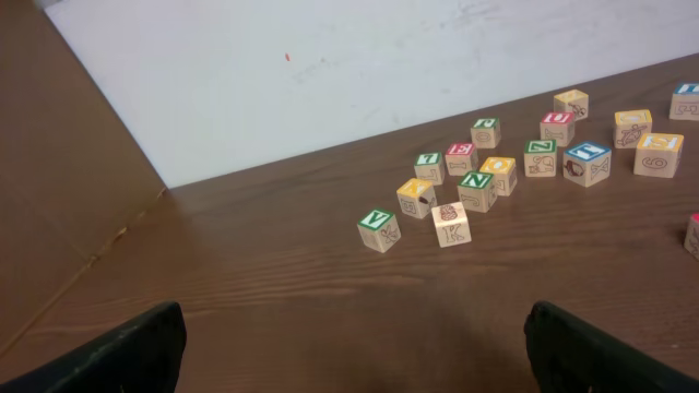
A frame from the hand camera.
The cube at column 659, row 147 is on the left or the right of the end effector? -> right
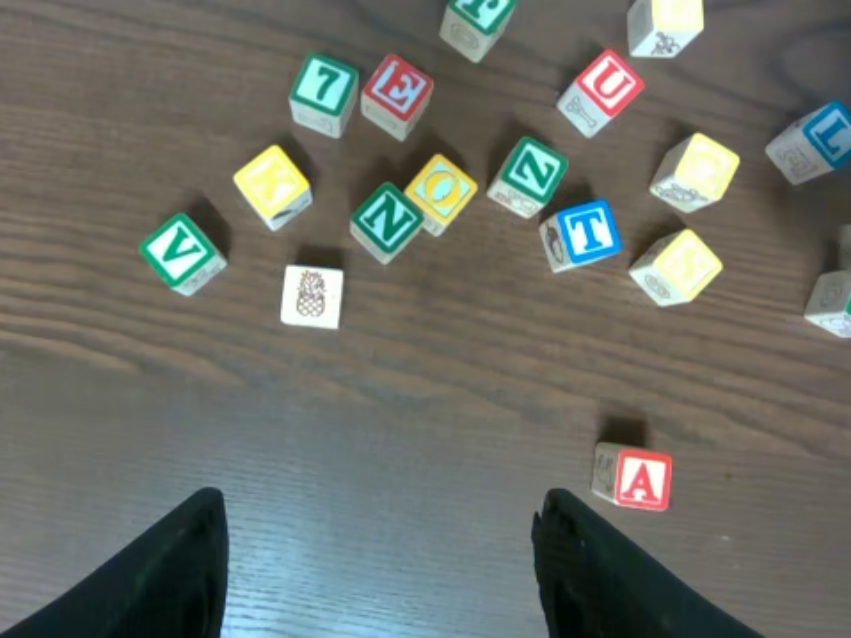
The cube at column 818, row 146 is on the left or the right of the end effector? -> right
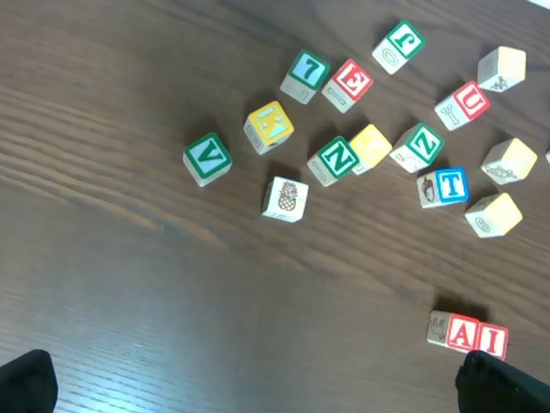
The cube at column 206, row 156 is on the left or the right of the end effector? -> left
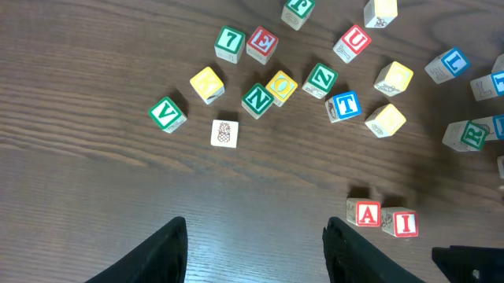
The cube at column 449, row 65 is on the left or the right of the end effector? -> right
